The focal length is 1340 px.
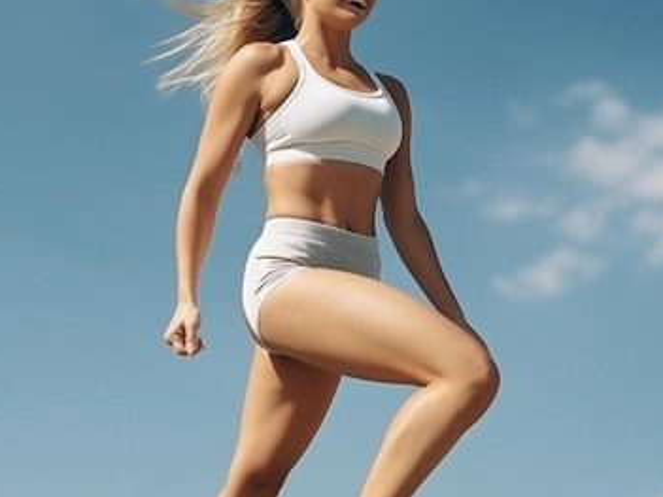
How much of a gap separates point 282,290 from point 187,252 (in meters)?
0.45

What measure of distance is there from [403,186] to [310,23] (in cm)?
66

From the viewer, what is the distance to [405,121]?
4.79 metres

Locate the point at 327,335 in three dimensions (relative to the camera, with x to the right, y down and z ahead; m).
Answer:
(-0.01, 0.26, 3.94)

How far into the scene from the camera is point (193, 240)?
4410 millimetres

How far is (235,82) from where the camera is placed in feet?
14.8

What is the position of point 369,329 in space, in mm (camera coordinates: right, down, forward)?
(108, 232, 3812)

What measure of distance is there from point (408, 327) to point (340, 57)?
1.34 meters

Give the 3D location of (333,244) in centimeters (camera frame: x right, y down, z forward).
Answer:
(1, -1, 427)

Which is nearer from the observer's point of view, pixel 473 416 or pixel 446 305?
pixel 473 416

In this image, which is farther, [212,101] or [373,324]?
[212,101]

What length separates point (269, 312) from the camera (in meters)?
4.13

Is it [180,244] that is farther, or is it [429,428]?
[180,244]

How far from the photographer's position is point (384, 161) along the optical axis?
14.9 feet

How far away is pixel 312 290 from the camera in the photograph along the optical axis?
13.1 ft

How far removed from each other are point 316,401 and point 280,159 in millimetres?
803

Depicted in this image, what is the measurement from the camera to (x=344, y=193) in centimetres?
437

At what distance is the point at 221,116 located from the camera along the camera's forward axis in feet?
14.8

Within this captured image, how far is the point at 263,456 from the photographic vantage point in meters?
4.30

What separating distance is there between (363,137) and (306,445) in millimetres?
1032

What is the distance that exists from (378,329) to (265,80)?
1.14m
